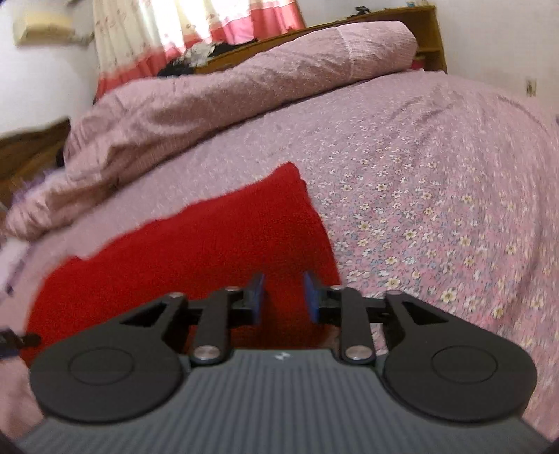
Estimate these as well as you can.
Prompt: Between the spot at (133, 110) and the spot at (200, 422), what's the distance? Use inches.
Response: It's about 48.6 inches.

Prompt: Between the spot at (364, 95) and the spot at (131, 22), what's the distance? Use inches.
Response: It's about 108.7 inches.

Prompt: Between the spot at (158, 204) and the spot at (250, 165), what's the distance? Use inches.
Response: It's about 7.6 inches.

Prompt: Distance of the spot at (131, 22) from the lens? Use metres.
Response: 1.769 metres from the camera.

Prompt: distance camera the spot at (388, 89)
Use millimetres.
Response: The spot at (388, 89) sits about 537 millimetres away.

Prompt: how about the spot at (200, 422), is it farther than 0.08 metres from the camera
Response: no

